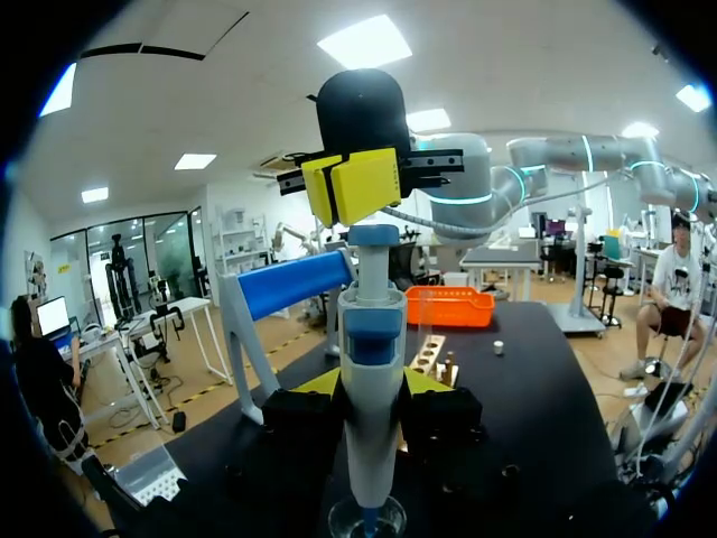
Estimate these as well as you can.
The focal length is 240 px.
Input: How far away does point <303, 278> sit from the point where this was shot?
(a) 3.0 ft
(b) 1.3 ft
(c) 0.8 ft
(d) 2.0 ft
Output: (b) 1.3 ft
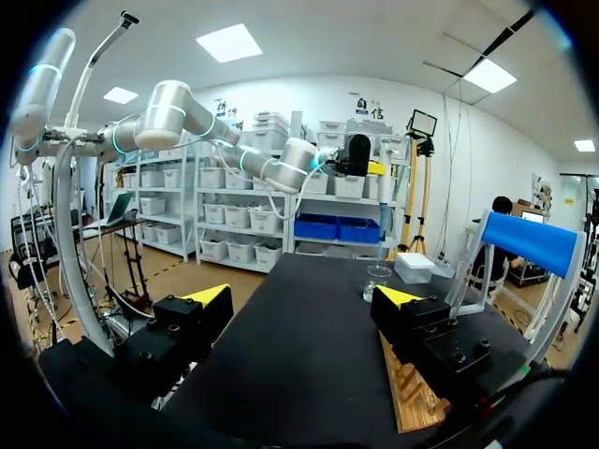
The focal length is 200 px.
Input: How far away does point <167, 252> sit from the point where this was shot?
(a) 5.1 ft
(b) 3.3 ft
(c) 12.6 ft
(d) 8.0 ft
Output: (d) 8.0 ft
